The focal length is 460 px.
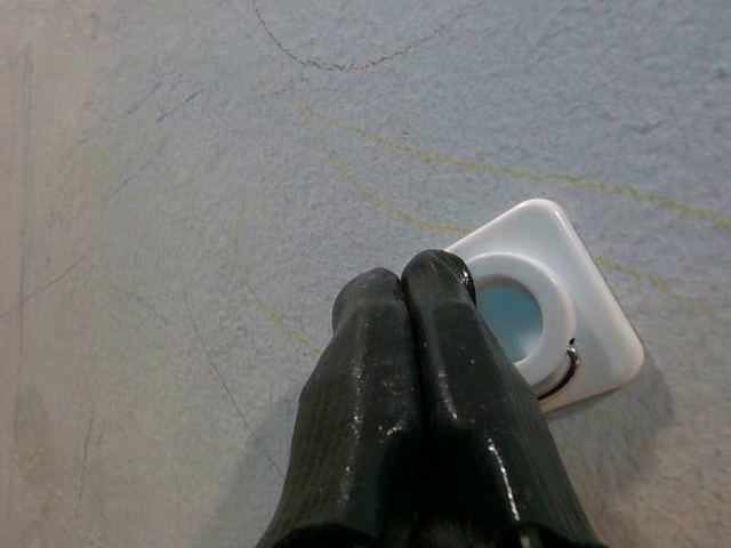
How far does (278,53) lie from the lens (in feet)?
0.473

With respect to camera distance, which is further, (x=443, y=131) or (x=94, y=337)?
(x=94, y=337)

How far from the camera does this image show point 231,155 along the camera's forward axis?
156mm

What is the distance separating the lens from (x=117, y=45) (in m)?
0.199

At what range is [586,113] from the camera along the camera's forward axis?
0.093 metres

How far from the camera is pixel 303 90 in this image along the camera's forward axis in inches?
5.44

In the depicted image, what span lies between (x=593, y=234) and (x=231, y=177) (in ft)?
0.374

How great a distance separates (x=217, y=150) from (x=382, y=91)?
0.223ft

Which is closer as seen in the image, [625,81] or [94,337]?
[625,81]

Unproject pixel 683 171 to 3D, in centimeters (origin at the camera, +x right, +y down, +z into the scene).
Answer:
(5.8, -1.8, 8.4)

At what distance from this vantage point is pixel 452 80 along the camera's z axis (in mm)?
111

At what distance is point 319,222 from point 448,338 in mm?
70

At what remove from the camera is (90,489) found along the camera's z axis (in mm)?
205

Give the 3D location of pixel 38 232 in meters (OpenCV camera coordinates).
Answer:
(-0.173, -0.019, 0.243)

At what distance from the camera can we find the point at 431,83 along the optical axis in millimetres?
114

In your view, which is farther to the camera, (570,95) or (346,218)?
(346,218)

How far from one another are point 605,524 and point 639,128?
0.254ft

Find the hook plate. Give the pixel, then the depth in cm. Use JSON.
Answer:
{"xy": [546, 309], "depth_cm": 9.0}
